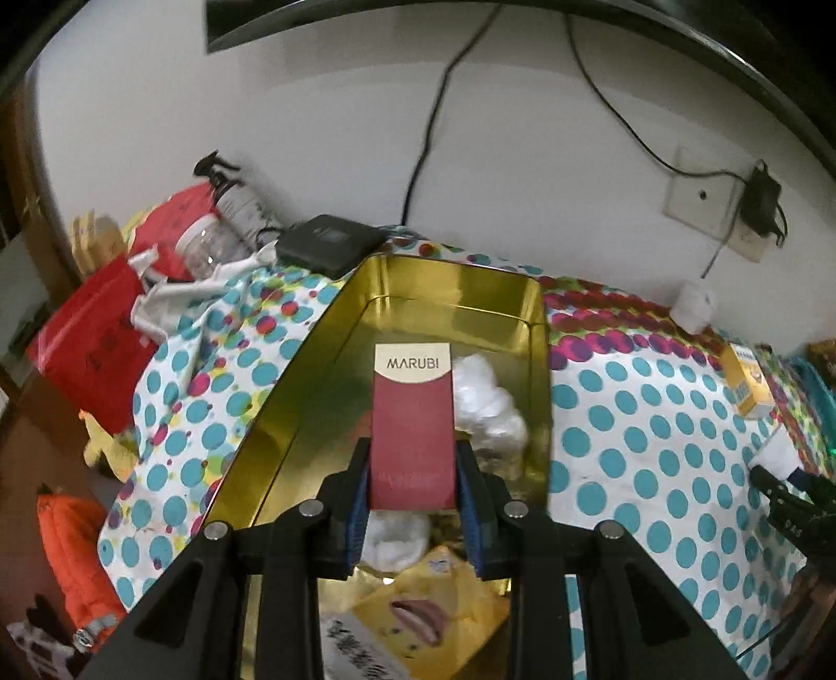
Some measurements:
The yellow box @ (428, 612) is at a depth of 0.104 m.
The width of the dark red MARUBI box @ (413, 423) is 0.028 m.
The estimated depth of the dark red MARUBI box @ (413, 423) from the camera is 0.109 m.
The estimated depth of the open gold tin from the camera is 0.278 m.
